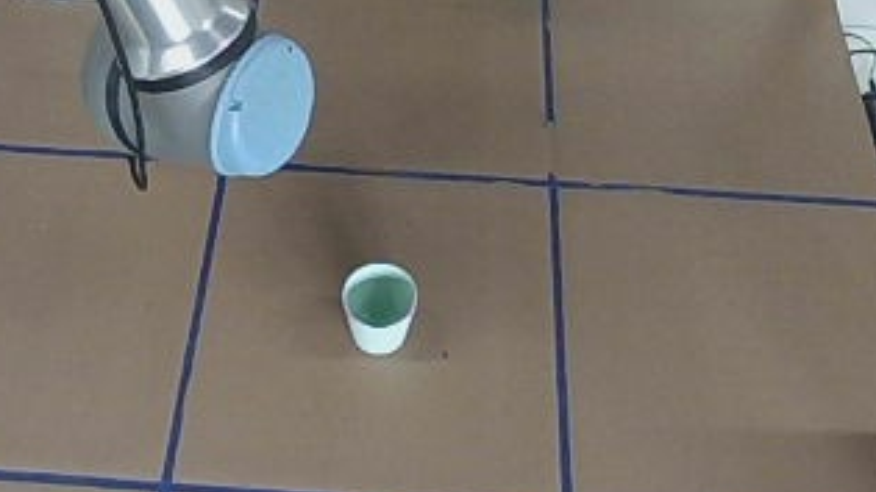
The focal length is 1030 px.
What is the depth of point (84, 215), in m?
1.206
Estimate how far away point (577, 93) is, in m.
1.315
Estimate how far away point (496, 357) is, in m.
1.104
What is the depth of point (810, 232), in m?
1.196
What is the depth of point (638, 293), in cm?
114.9
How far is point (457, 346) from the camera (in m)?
1.111
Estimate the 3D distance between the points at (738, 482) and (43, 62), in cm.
97.4
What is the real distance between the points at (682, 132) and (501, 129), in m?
0.227
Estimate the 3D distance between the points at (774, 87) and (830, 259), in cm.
26.1
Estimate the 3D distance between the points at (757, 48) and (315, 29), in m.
0.589
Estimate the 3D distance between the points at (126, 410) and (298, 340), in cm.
19.4
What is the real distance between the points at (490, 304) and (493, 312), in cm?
1.3
